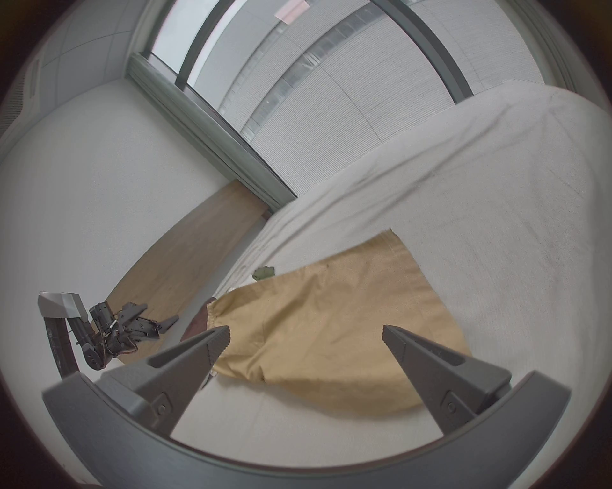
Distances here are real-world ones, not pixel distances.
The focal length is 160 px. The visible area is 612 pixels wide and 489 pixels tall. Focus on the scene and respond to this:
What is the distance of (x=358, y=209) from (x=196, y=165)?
55.01 inches

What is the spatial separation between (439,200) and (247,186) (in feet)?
4.466

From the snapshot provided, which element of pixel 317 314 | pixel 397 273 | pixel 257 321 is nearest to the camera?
pixel 397 273

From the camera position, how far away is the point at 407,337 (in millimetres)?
67

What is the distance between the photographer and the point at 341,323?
0.622 ft

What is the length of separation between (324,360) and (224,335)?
11.5 centimetres

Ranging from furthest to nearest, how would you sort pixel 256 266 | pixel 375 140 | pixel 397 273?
1. pixel 375 140
2. pixel 256 266
3. pixel 397 273

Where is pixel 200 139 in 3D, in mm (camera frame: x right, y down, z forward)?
(-853, -868, 1068)

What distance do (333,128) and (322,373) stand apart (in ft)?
3.816

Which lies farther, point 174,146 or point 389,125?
point 174,146

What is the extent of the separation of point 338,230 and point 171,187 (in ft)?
4.103

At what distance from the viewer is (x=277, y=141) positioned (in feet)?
3.560

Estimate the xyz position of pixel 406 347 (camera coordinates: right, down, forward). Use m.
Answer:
(0.049, 0.049, 0.064)

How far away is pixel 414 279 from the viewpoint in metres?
0.176

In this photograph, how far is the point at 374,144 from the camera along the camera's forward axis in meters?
0.878

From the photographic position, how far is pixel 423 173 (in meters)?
0.309

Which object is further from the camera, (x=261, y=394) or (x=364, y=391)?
(x=261, y=394)

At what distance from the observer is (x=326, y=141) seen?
0.977 m

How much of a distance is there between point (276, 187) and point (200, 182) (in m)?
0.615

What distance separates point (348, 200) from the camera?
1.628ft

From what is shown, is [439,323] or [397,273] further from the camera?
[397,273]

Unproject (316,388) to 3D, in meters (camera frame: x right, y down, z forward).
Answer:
(0.010, 0.140, 0.131)

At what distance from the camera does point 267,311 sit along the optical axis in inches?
11.45
